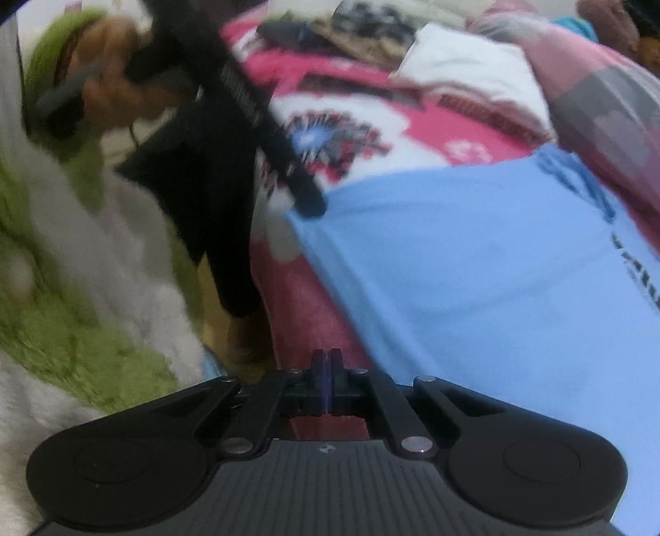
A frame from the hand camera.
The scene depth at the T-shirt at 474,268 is 18.8 centimeters.
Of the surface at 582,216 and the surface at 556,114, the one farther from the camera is the surface at 556,114.
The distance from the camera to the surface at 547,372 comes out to 14.5 centimeters.
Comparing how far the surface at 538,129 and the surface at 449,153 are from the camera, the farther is the surface at 538,129.
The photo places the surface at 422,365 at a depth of 14.2 centimeters.
